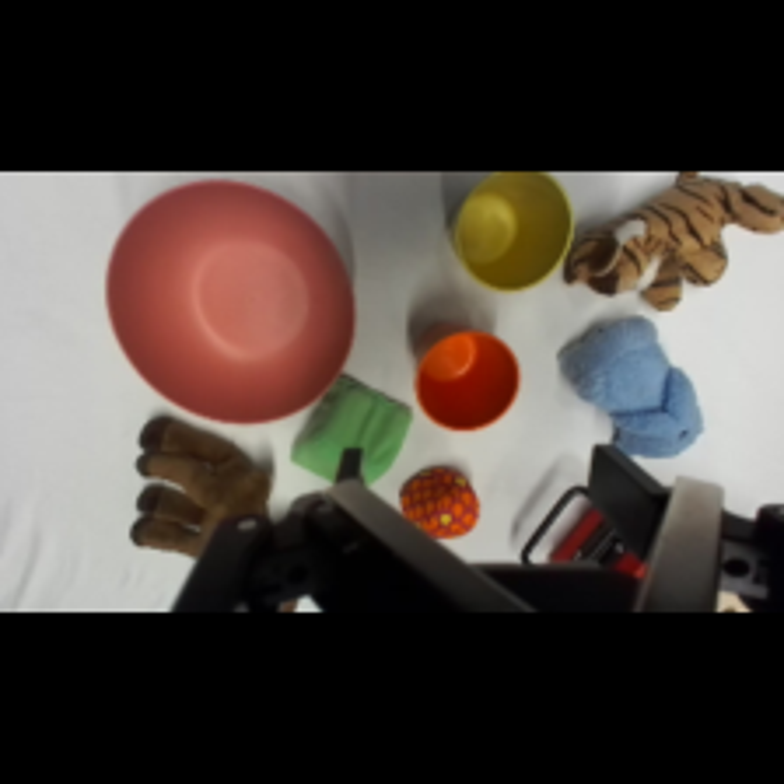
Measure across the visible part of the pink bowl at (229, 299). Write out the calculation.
Physical size: about 17.2 cm
Opposite edges: (110, 301), (351, 301)
Size in pixels = 351 - 110 = 241 px
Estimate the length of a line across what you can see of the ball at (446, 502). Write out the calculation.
Physical size: about 7.5 cm
Opposite edges: (400, 502), (477, 502)
Size in pixels = 477 - 400 = 77 px
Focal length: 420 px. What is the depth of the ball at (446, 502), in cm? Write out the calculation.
Depth = focal length * physical size / size in pixels = 420 * 7.5 / 77 = 40.9 cm
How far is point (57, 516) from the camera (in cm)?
42.3
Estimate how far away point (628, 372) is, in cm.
35.6
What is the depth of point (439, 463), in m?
0.434
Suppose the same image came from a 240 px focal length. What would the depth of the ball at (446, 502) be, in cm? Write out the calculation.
Depth = focal length * physical size / size in pixels = 240 * 7.5 / 77 = 23.4 cm
